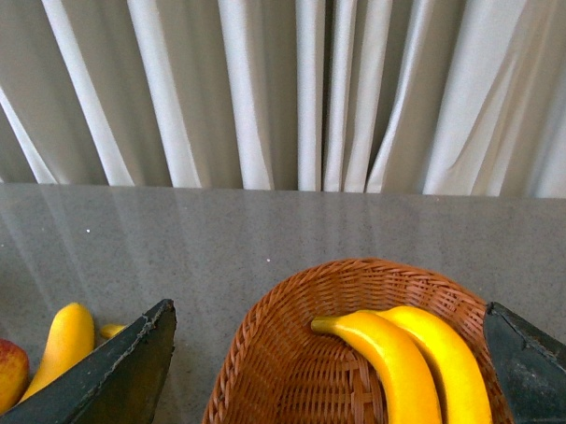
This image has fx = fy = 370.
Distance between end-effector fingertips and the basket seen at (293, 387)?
Around 25.6cm

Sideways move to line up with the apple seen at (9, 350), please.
25.7cm to the left

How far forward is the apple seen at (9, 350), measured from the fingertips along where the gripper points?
Around 14.5cm

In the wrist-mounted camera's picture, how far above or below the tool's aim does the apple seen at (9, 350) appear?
18.0cm down

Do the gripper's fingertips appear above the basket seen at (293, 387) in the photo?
Yes

